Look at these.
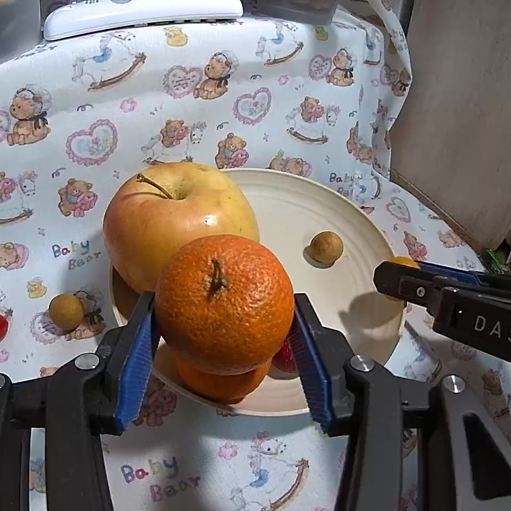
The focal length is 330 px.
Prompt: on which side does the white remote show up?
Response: left

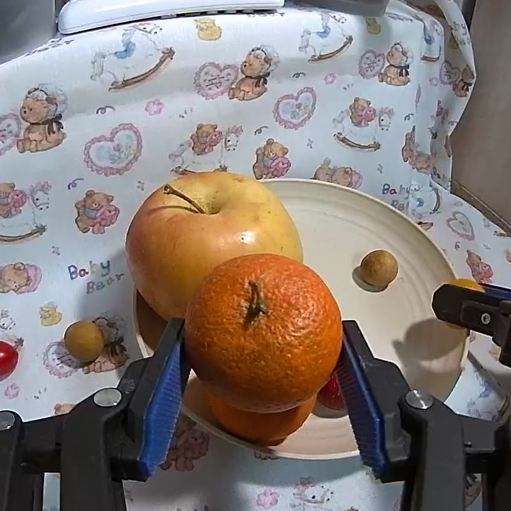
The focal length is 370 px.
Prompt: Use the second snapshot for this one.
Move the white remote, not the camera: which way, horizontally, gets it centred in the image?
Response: right

